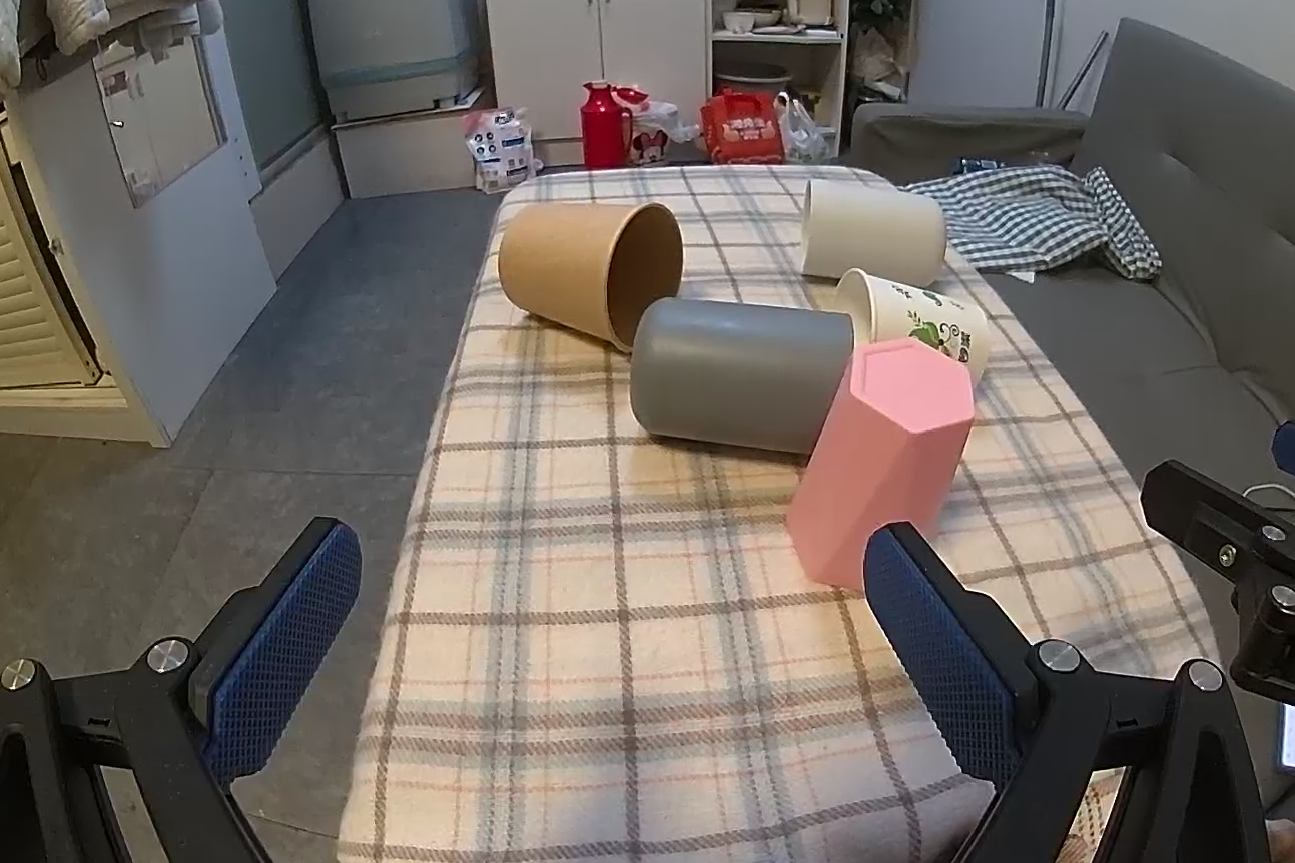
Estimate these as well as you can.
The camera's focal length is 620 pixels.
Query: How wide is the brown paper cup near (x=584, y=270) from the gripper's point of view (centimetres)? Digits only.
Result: 7.9
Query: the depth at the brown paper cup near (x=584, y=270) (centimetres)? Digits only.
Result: 33.5
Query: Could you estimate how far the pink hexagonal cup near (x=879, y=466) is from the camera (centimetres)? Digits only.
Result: 19.9
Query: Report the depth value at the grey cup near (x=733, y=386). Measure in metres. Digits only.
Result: 0.268
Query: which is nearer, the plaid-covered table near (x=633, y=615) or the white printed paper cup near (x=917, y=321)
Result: plaid-covered table
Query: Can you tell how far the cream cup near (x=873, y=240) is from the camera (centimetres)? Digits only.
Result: 39.1
